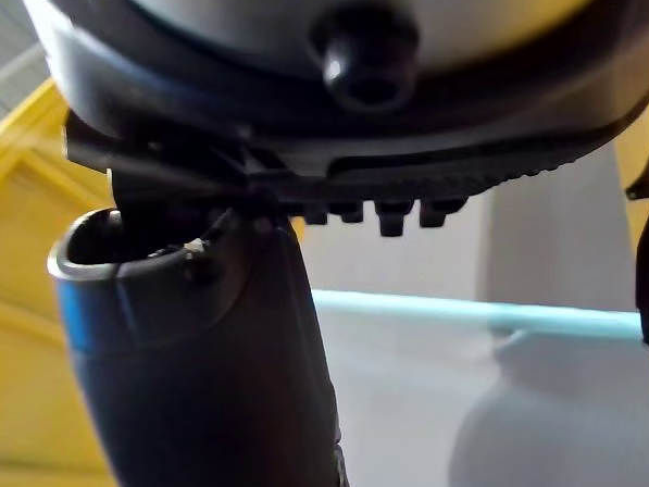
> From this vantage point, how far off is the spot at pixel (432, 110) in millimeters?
Somewhere near 62 mm.
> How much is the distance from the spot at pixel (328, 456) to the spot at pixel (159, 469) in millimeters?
~41 mm
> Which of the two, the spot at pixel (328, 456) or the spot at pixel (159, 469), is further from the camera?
The spot at pixel (328, 456) is deeper.
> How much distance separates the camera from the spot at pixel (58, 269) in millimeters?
About 60 mm.
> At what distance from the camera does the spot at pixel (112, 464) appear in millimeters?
66 mm.
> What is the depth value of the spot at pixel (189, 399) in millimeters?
That's 61 mm.
